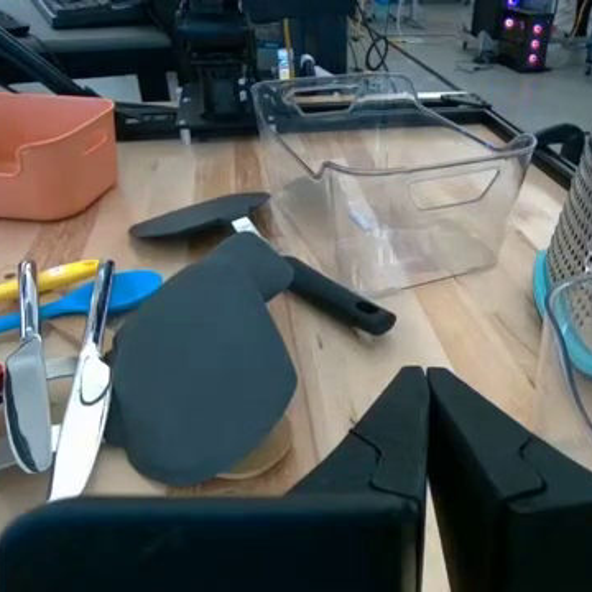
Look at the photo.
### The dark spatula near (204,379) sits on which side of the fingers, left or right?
Left

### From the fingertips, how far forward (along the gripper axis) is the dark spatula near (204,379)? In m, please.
0.150 metres

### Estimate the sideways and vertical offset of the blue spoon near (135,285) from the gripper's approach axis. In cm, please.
Left 18.8 centimetres, down 7.3 centimetres

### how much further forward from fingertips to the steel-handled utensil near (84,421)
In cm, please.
13.9 centimetres

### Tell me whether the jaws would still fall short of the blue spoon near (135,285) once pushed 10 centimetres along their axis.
Yes

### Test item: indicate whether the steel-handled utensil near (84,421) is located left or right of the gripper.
Left

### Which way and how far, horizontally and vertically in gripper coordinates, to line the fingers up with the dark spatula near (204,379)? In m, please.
Left 0.101 metres, down 0.082 metres

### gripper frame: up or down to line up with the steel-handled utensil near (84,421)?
Down

